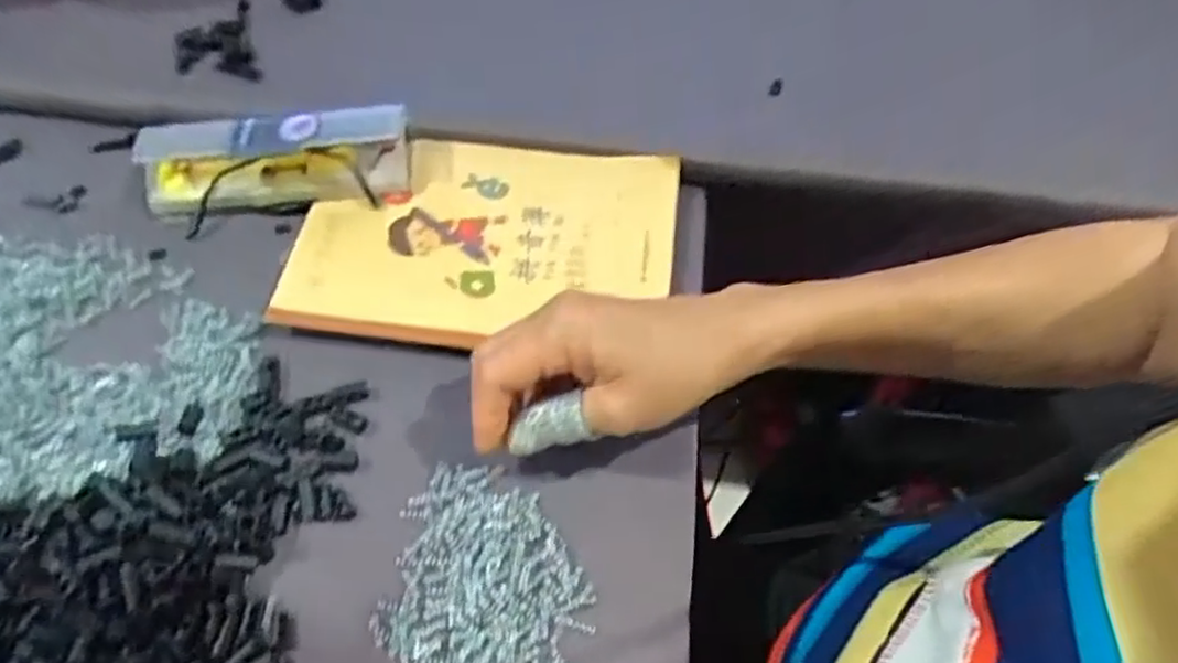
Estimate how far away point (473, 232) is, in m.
0.417
